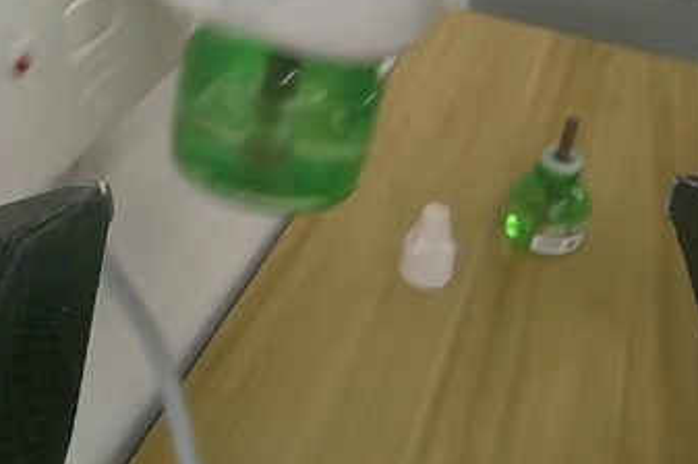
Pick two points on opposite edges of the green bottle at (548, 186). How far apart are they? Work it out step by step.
True size ≈ 3.5 cm
Opposite edges: (514, 186), (583, 186)
Size in the image = 583 - 514 = 69 px
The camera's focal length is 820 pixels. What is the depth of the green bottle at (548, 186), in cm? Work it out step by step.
Depth = focal length · true size / size in the image = 820 · 3.5 / 69 = 41.6 cm
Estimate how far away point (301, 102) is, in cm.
16.8
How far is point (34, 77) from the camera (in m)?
0.16
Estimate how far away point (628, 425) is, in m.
0.35
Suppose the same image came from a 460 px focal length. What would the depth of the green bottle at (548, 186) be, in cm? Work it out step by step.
Depth = focal length · true size / size in the image = 460 · 3.5 / 69 = 23.3 cm
